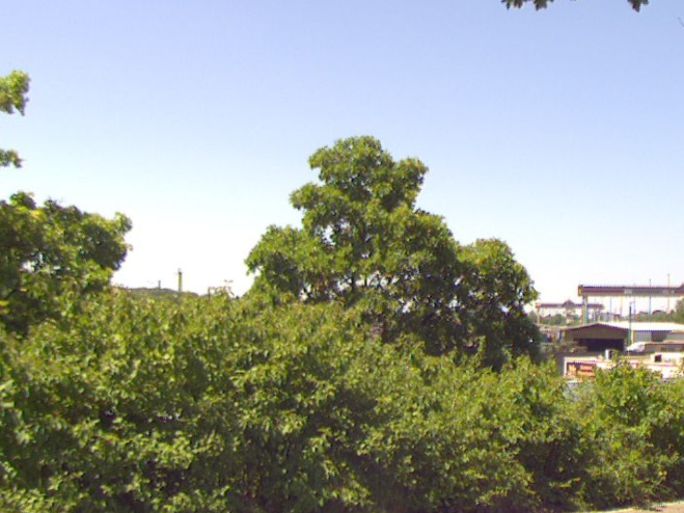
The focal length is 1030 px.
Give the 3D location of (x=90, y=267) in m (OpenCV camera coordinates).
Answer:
(-2.16, 0.11, 9.04)

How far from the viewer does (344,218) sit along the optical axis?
16.3 m

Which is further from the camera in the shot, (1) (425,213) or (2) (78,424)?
(1) (425,213)

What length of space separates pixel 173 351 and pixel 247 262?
320 inches

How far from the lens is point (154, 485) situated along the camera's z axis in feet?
24.7

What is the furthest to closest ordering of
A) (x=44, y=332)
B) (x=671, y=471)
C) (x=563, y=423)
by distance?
(x=671, y=471) > (x=563, y=423) > (x=44, y=332)

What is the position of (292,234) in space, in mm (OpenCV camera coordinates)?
(-802, -338, 17060)

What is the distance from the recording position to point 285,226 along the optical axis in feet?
55.7

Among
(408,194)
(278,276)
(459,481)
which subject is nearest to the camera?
(459,481)

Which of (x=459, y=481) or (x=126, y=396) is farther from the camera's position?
(x=459, y=481)

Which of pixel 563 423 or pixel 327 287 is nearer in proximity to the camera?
pixel 563 423

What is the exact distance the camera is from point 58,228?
352 inches

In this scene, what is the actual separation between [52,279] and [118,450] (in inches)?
89.0

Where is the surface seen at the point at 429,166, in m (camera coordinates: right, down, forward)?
(1.44, -1.38, 16.91)

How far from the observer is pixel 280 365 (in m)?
7.46

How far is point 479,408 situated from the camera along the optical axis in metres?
8.89

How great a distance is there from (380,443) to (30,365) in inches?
102

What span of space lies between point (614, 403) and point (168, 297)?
4877mm

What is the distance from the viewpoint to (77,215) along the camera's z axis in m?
9.74

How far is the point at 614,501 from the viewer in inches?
360

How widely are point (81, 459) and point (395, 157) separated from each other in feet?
41.4

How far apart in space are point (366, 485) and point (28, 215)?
347 cm

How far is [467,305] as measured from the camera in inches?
622
